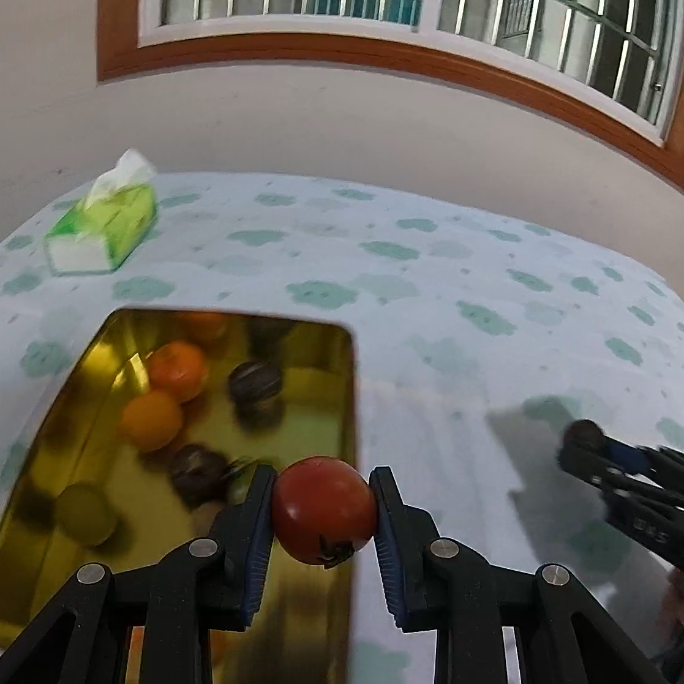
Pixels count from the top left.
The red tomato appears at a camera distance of 0.096m.
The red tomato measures 0.030m across.
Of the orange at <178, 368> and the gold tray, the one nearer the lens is the gold tray.
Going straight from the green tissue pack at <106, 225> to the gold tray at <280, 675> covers 0.423m.
